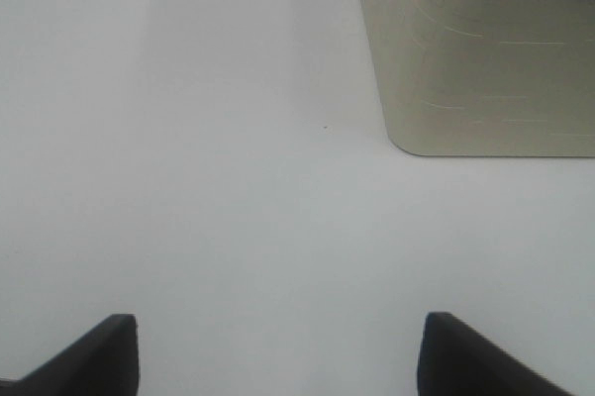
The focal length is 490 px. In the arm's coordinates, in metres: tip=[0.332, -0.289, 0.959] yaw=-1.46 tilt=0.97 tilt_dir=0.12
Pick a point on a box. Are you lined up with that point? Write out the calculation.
Box: pixel (481, 74)
Spot straight below the gripper: below the picture
Gap right in the picture ≈ 0.145 m
Gap up in the picture ≈ 0.238 m
Picture right, in the arm's axes = (cos(yaw), sin(yaw)) = (cos(-1.46), sin(-1.46)) = (0.111, -0.994)
Picture up, in the arm's axes = (-sin(yaw), cos(yaw)) = (0.994, 0.111)
Move = gap right × picture right + gap up × picture up = 0.145 × (0.111, -0.994) + 0.238 × (0.994, 0.111) = (0.253, -0.118) m
Target = tip + move = (0.332, -0.289) + (0.253, -0.118) = (0.585, -0.407) m
Distance to move = √(0.253² + (-0.118)²) = 0.279 m
Lined up (within 0.02 m)? 0.279 ≥ 0.02, so no
